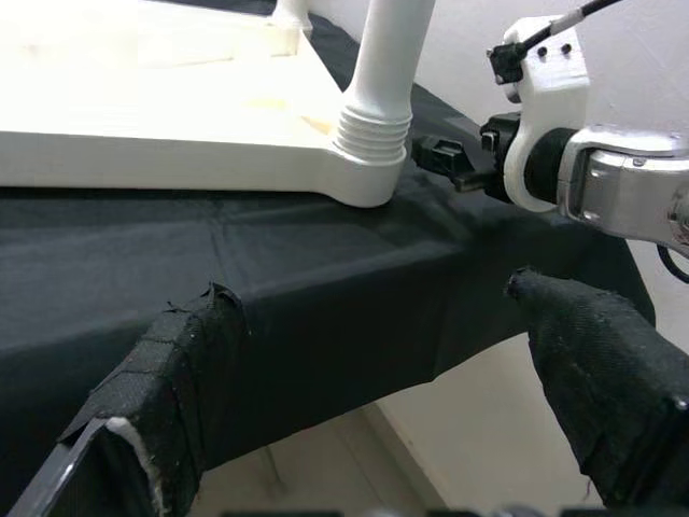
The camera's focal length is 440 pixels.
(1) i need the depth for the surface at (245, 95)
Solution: I'd estimate 39.6 cm.
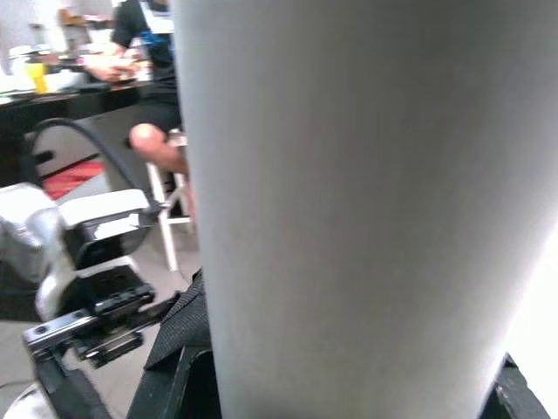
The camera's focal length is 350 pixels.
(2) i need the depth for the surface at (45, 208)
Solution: I'd estimate 28.7 cm.
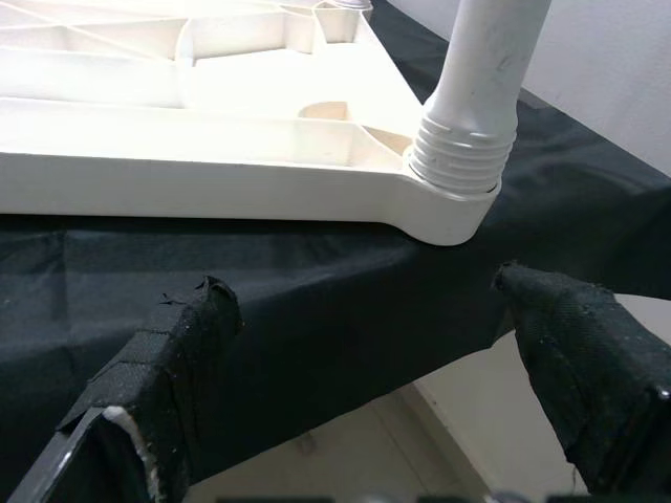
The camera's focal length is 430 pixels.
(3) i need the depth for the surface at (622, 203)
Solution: I'd estimate 27.5 cm.
